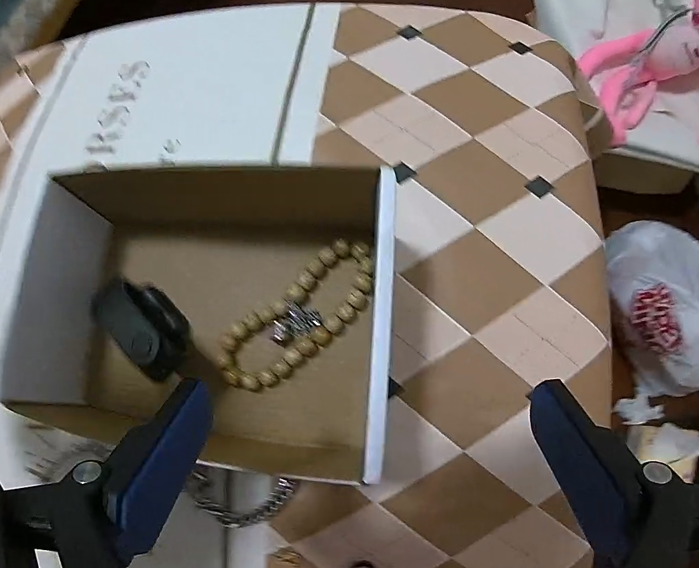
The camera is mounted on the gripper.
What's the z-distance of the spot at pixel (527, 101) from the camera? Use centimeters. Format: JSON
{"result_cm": 24.8}

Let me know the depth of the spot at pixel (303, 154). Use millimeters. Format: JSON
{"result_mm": 247}

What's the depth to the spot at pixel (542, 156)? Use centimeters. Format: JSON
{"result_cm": 23.7}

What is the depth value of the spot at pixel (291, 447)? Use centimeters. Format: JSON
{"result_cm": 19.5}

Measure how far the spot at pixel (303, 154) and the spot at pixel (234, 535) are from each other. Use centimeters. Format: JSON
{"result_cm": 22.3}

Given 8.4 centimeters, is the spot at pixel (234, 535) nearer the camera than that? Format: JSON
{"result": false}

